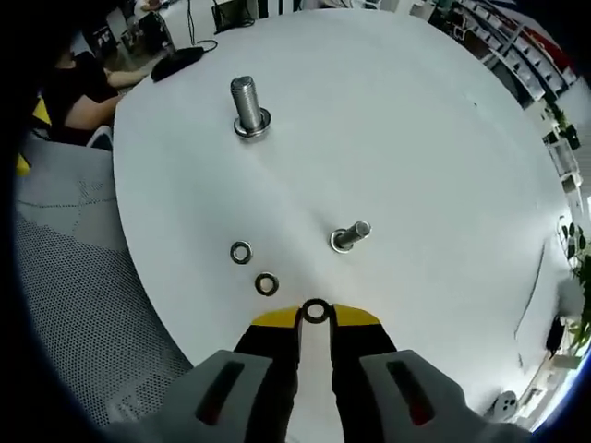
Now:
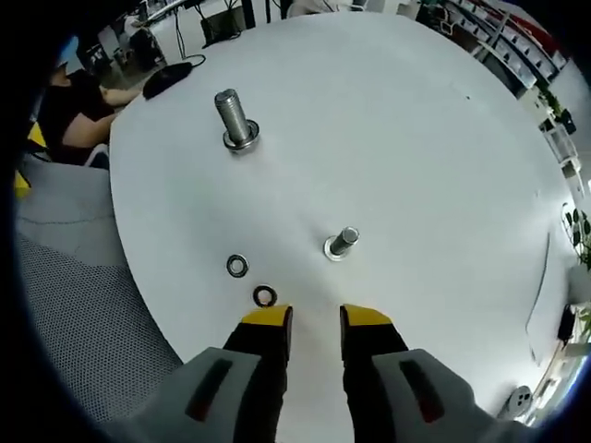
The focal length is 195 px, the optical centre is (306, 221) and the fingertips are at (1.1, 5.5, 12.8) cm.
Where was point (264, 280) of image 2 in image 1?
[267, 268]
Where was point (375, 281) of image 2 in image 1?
[378, 275]
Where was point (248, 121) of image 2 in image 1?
[261, 109]
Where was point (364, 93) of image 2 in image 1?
[373, 89]
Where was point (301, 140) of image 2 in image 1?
[311, 131]
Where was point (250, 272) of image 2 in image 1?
[254, 260]
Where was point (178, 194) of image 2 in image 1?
[184, 179]
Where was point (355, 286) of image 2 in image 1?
[359, 281]
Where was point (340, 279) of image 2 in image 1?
[345, 272]
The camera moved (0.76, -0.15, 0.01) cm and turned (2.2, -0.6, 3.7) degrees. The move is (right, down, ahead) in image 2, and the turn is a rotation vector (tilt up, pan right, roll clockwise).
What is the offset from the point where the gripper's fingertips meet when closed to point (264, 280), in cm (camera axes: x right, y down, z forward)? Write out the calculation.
Match in image 1: (267, 268)
Lens distortion: small
Corrected for the turn = (267, 268) rotated by (-2.2, 0.6, -3.7) degrees = (272, 278)
Shift in x = 272 - 264 = 8 px, too small to triangulate
Depth: about 15.0 cm
Right of the camera: about -3.4 cm
Down from the camera: about 4.8 cm
Offset = (right, down, depth) - fingertips = (-3.4, 4.8, 15.0) - (1.1, 5.5, 12.8) = (-4.5, -0.7, 2.2) cm
Is that point where the fingertips would close? no
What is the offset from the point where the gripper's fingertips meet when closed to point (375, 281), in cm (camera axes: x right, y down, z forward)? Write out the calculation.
Match in image 1: (378, 275)
Lens distortion: small
Corrected for the turn = (378, 275) rotated by (-2.2, 0.6, -3.7) degrees = (385, 278)
Shift in x = 385 - 375 = 10 px
Pixels from centre = 385 - 306 = 79 px
Depth = (focal length * move right - pixels from centre * move ahead) / shift = (195 * 0.76 - 79 * 0.01) / 10 = (148.2 - 0.79) / 10 = 147.41 / 10 = 14.7 cm
Right of the camera: about 5.6 cm
Down from the camera: about 4.9 cm
Offset = (right, down, depth) - fingertips = (5.6, 4.9, 14.7) - (1.1, 5.5, 12.8) = (4.5, -0.6, 1.9) cm
Is that point where the fingertips would close? no
